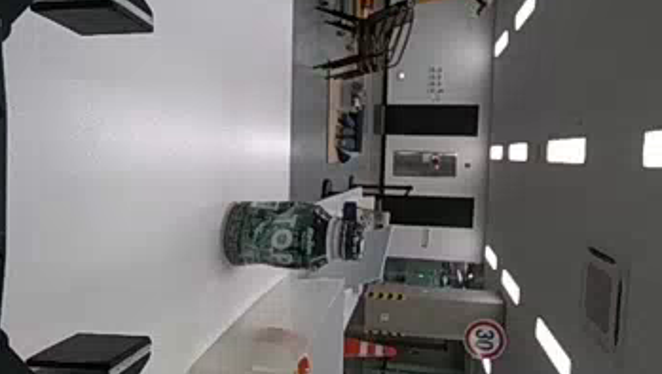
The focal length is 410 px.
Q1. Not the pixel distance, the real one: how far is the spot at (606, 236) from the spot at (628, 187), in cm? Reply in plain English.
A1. The estimated distance from the spot at (628, 187) to the spot at (606, 236) is 55.5 centimetres.

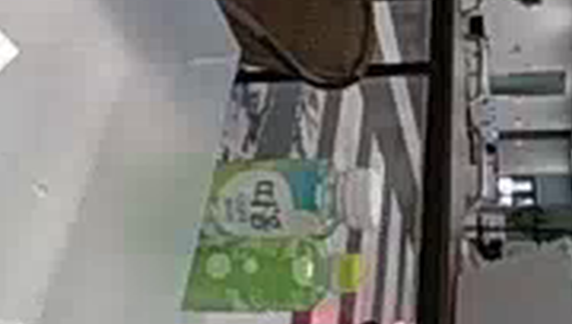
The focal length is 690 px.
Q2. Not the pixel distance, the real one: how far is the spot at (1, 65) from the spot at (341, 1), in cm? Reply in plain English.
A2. The estimated distance from the spot at (341, 1) to the spot at (1, 65) is 132.4 centimetres.

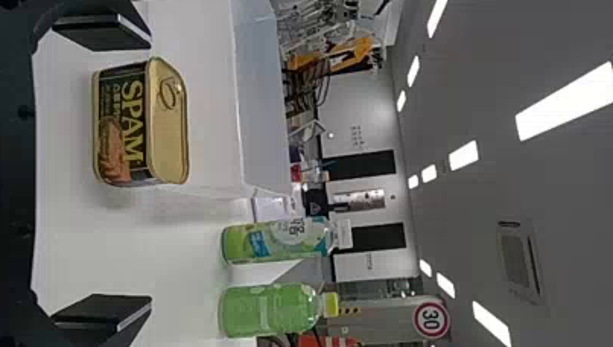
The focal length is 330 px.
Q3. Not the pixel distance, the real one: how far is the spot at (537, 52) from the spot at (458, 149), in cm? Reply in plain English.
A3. The estimated distance from the spot at (458, 149) to the spot at (537, 52) is 212.8 centimetres.

